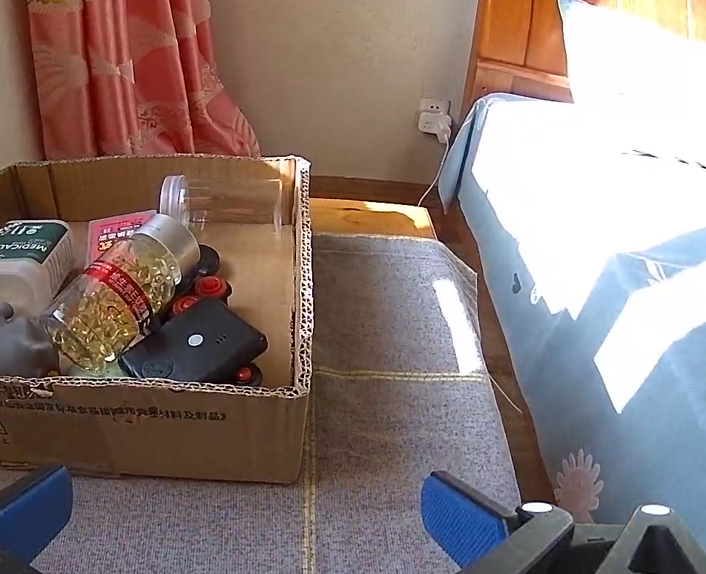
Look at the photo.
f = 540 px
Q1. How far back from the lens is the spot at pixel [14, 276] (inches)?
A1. 11.3 inches from the camera.

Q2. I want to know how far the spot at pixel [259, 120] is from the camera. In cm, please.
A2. Somewhere near 143.5 centimeters.

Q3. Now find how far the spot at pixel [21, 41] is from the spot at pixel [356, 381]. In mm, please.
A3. That's roughly 812 millimeters.

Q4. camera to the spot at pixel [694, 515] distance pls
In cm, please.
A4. Looks like 47.2 centimeters.

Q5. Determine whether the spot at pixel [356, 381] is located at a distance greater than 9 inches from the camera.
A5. Yes.

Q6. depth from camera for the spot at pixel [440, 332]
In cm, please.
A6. The camera is 39.1 centimeters from the spot at pixel [440, 332].

